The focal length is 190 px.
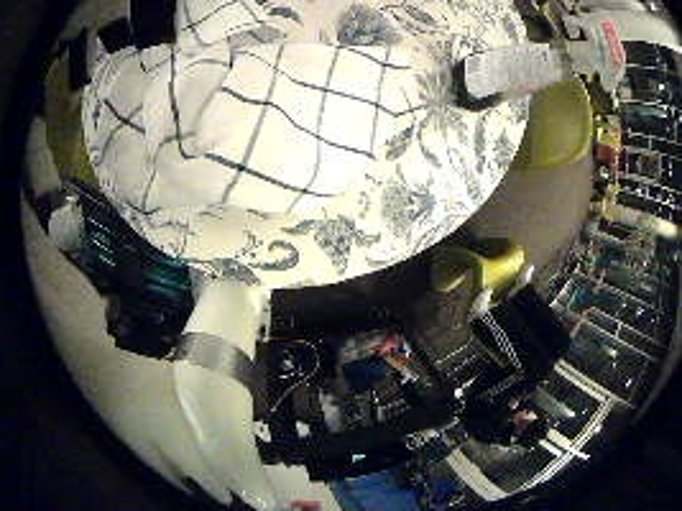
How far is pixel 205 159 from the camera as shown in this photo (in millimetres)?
102

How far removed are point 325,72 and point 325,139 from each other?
0.07 meters

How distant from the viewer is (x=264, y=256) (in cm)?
23.9

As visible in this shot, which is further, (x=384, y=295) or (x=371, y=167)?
(x=384, y=295)

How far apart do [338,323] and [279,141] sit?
1.46 metres

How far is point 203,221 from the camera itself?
0.20m

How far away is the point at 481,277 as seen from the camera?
907 mm

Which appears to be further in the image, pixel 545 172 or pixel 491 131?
pixel 545 172

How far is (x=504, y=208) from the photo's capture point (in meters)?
1.33

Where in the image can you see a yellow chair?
(563, 131)

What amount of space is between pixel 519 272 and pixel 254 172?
156.0cm

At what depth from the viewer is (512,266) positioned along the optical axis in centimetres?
95.5

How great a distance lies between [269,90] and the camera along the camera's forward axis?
0.353 ft

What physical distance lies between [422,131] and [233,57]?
0.23m

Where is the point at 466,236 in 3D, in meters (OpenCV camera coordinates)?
(0.993, -0.102, 1.347)

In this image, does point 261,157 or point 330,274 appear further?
point 330,274

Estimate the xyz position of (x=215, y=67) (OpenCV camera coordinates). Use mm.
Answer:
(-105, -128, 85)

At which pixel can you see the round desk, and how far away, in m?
[412, 200], 0.242 m

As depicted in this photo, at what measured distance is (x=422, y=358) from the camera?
1.03m
